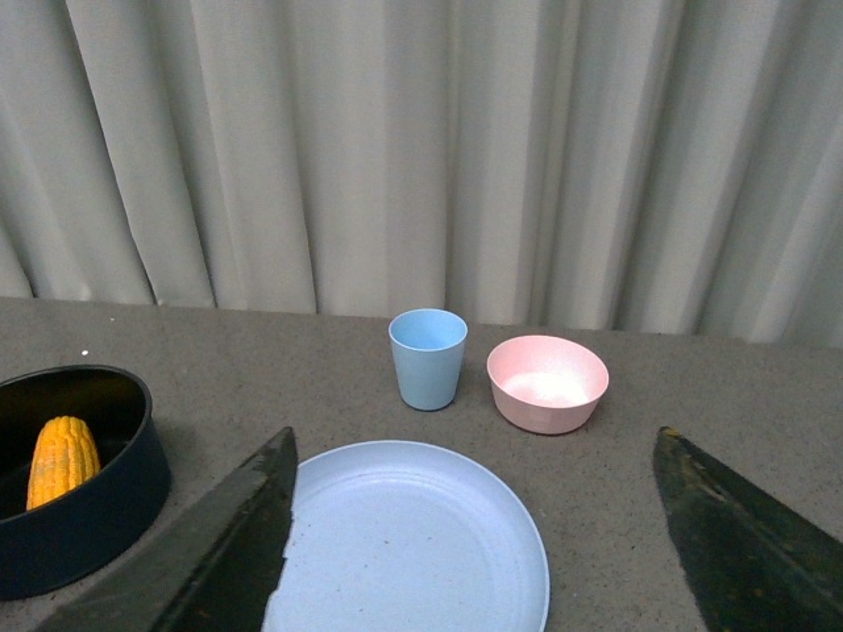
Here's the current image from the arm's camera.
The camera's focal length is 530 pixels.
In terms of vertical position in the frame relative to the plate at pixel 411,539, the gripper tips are further up.
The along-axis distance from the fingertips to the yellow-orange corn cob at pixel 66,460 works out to 232 millimeters.
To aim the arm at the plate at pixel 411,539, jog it 17 millimeters to the left and 272 millimeters down.
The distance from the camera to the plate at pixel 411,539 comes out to 398 millimeters.
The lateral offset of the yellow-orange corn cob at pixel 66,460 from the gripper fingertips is 297 millimeters to the left.
